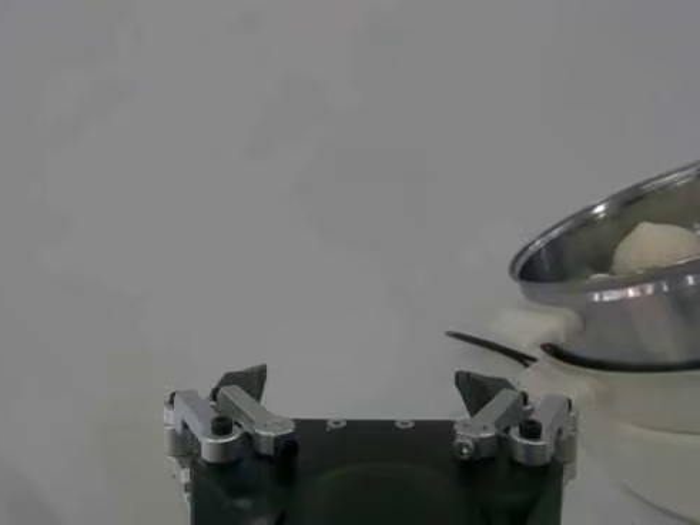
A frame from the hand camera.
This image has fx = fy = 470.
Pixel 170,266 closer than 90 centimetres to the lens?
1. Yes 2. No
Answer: 1
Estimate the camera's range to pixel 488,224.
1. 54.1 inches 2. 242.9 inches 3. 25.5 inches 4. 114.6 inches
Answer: 3
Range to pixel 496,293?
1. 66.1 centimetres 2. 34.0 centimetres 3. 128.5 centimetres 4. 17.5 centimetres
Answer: 1
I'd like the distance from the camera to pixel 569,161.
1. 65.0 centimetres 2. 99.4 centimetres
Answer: 1
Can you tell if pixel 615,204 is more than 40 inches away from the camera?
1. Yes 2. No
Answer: 2
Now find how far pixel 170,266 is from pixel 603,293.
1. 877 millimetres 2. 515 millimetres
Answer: 2
